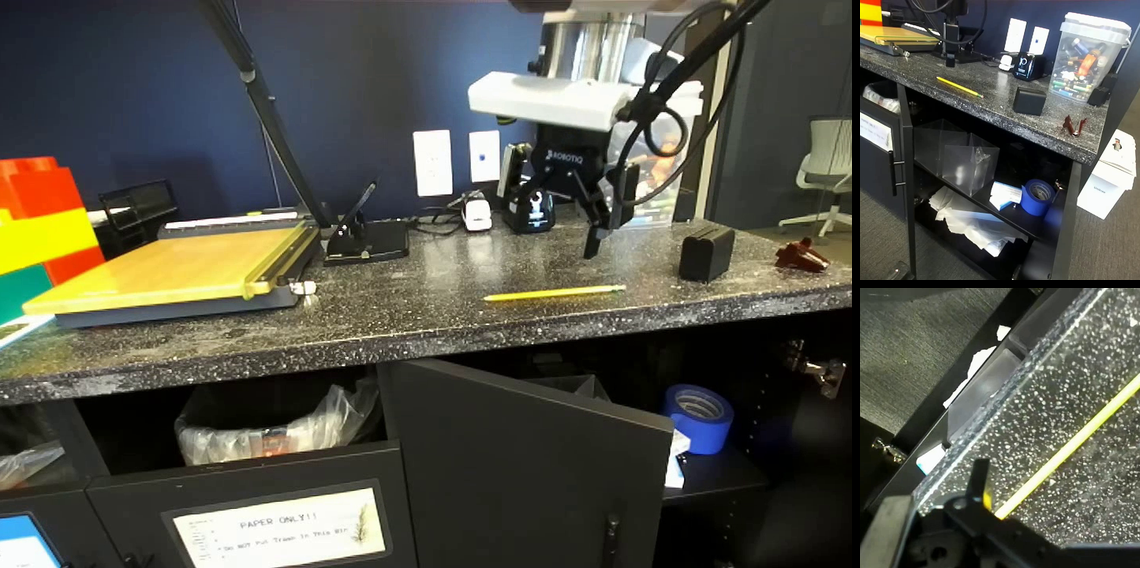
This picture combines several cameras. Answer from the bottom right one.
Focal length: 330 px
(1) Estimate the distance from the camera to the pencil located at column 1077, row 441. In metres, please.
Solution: 0.236 m
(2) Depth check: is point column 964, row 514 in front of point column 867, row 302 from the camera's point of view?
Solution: yes
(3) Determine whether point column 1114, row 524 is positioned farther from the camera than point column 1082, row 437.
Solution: yes
